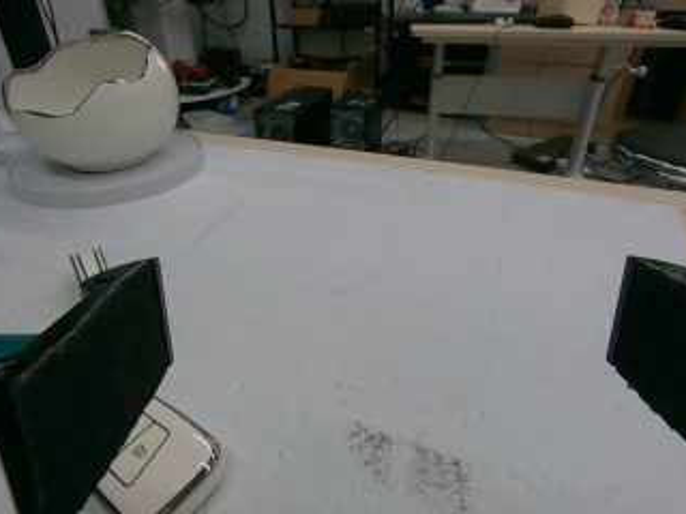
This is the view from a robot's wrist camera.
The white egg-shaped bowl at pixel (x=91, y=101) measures 0.13 metres across.
